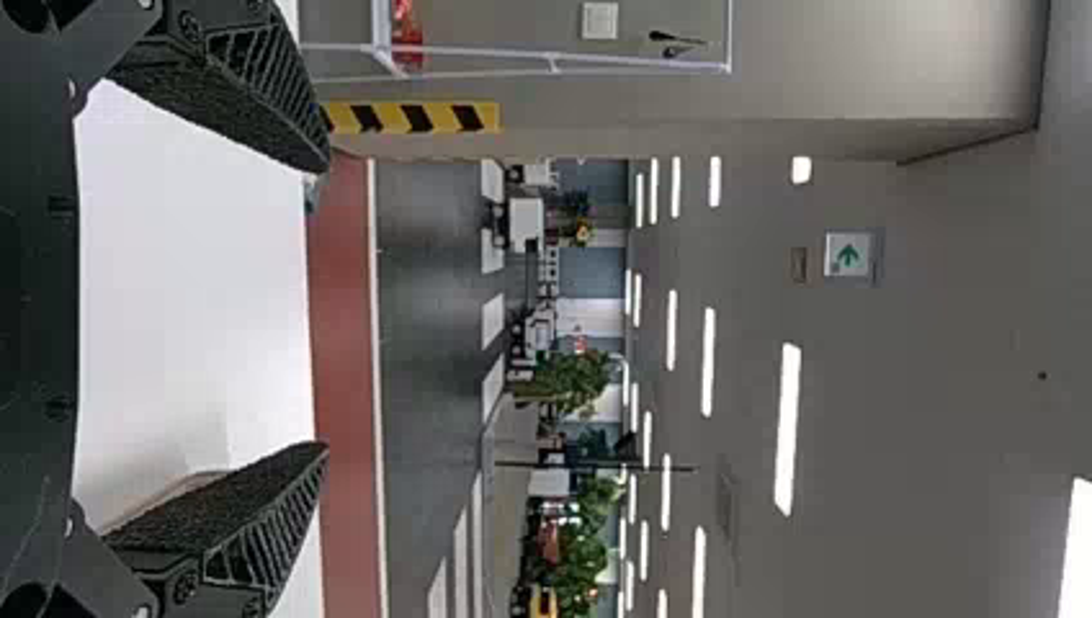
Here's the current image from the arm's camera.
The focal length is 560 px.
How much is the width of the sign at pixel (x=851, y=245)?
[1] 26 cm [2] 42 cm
1
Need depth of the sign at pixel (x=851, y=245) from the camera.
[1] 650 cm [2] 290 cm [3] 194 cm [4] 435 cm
2
